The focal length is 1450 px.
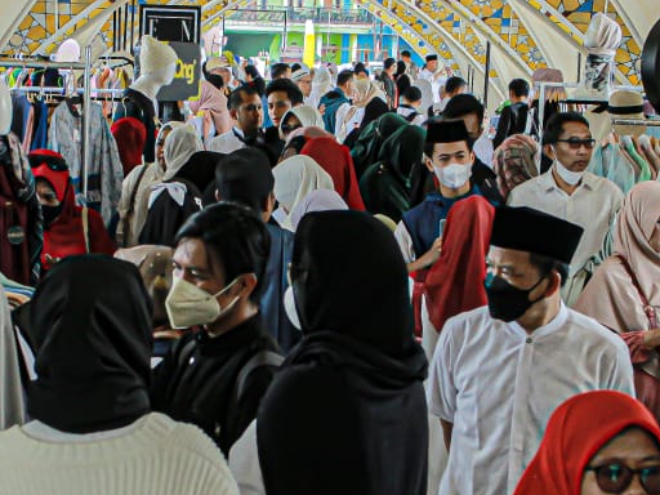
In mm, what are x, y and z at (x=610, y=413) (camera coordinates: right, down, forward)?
(448, 265, 2353)

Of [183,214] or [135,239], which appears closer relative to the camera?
[183,214]

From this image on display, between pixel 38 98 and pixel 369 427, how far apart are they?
6.73 m

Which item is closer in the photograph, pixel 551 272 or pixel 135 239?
pixel 551 272

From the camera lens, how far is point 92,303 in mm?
2327

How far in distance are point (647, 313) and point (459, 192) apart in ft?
4.42

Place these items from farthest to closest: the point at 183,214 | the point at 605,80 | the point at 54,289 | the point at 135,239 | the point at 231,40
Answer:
the point at 231,40, the point at 605,80, the point at 135,239, the point at 183,214, the point at 54,289

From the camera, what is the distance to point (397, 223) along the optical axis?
6310mm

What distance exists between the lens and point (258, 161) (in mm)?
4958

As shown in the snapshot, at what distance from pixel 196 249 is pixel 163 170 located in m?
3.84

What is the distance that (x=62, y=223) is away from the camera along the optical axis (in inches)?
249

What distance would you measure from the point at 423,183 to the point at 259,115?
5.21 ft

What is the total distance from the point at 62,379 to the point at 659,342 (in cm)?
252

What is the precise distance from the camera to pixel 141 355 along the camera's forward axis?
7.93 ft

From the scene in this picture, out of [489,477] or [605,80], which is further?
[605,80]

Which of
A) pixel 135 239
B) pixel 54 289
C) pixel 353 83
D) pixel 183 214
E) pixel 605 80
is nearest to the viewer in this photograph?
pixel 54 289

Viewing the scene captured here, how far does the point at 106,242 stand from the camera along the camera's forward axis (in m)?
6.56

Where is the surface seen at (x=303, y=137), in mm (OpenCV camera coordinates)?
(-137, -563, 7401)

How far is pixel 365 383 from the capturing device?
283 centimetres

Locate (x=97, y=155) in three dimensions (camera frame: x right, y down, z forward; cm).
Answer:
(-123, -49, 760)

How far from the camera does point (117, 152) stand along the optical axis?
26.4ft

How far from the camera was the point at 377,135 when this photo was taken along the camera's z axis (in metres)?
7.29

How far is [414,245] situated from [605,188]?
2.62 ft
